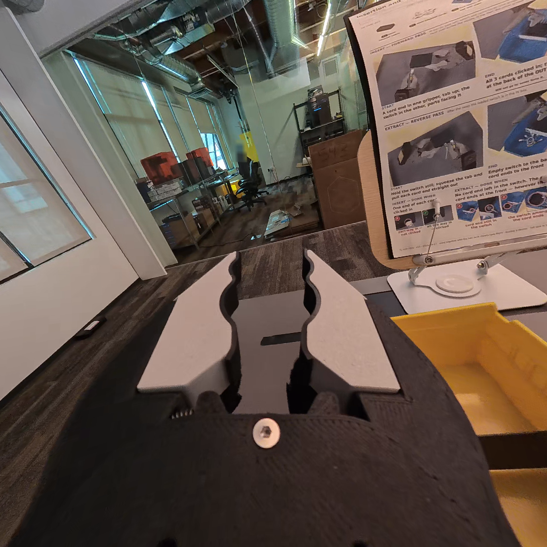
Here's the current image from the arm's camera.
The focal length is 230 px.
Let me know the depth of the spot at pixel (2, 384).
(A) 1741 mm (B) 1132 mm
A
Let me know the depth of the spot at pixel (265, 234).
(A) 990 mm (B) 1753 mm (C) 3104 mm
C
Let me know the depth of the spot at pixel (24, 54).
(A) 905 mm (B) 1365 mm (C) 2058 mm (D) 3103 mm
C
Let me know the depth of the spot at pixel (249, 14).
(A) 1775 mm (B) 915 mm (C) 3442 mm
C
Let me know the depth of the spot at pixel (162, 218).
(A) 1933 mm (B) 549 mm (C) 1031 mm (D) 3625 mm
D
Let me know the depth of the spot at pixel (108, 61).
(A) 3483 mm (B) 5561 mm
A
